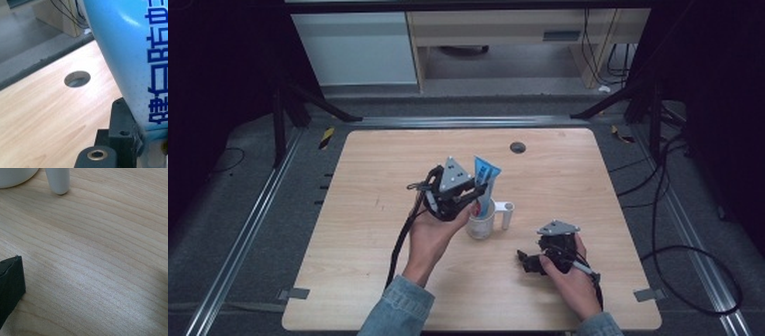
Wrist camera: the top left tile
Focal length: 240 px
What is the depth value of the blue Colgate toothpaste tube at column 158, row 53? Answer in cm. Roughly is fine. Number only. 7
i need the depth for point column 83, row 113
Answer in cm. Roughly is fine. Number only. 40
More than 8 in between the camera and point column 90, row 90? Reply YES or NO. YES.
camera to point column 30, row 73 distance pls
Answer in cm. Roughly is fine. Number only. 158
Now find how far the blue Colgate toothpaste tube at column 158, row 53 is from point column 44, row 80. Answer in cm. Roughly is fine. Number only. 43
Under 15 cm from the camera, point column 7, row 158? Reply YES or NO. NO.
